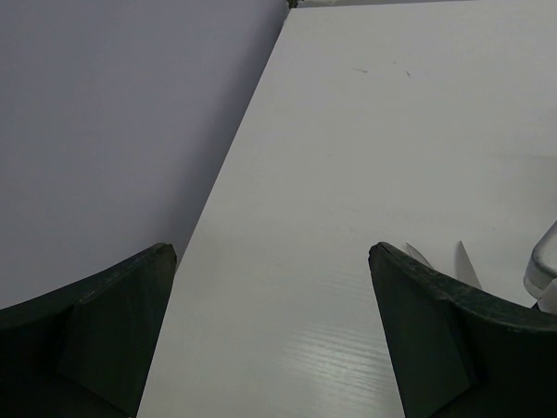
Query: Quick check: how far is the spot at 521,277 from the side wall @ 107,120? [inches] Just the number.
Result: 13.8
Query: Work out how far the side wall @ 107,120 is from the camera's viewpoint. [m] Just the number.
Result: 0.298
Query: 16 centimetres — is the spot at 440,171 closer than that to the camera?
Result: No
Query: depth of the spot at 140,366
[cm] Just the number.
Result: 11.7
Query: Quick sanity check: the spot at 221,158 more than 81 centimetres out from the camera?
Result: No
